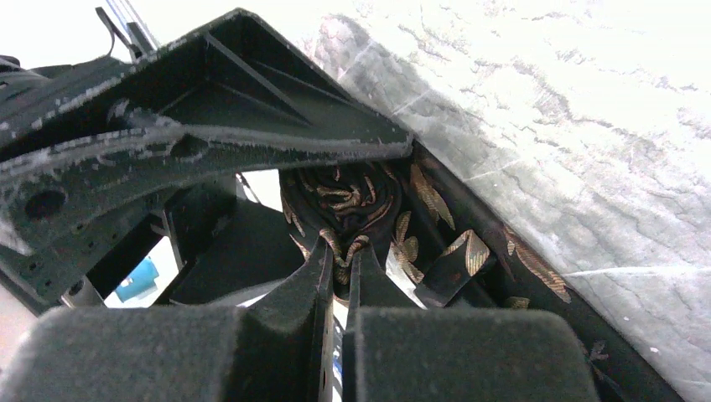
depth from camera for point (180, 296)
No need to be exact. 17 cm.
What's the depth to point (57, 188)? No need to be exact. 8 cm.
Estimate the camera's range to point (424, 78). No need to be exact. 13 cm.
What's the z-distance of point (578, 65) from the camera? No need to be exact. 9 cm.
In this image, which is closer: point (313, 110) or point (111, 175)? Point (111, 175).
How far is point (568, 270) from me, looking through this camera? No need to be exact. 11 cm.
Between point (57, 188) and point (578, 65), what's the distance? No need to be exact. 13 cm.
